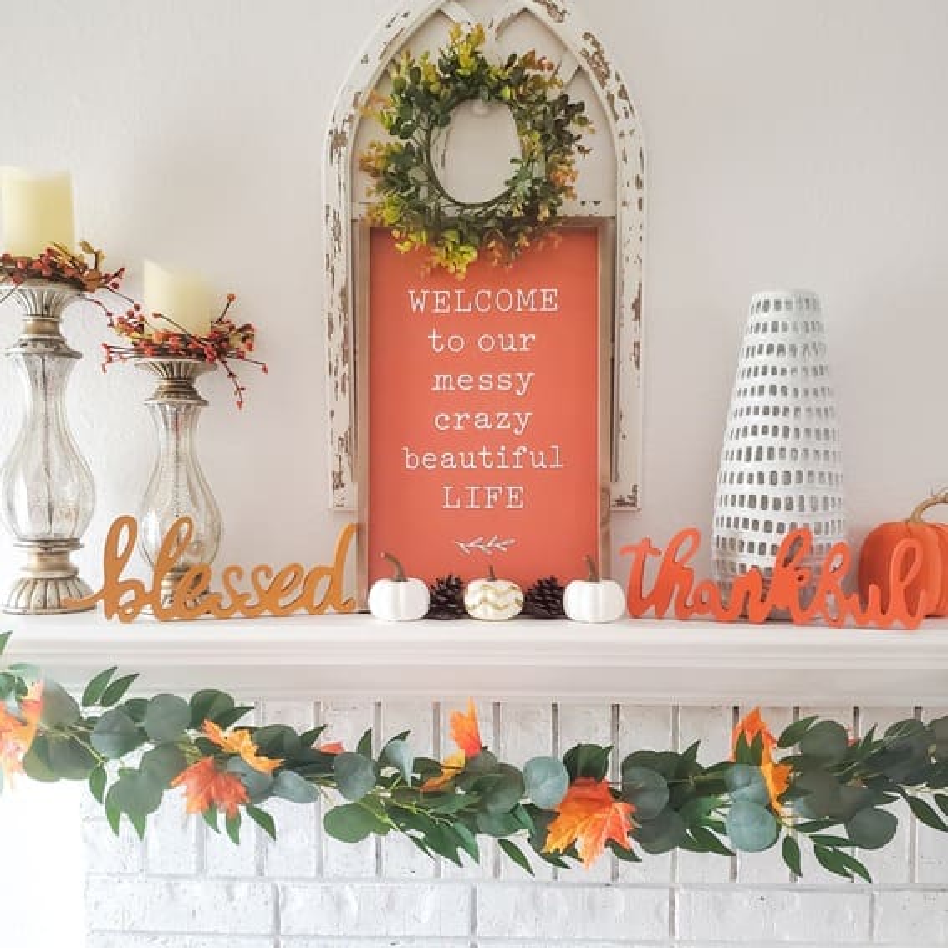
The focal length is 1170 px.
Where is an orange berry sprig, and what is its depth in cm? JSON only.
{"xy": [184, 341], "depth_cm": 121.7}
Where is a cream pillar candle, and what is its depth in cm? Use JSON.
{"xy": [178, 300], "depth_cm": 122.7}
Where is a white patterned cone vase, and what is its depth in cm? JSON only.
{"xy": [778, 440], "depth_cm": 119.3}
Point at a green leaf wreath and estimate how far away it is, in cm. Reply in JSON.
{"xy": [428, 122], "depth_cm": 125.1}
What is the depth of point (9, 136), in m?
1.300
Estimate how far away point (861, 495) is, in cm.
129.7
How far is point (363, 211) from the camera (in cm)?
128.5
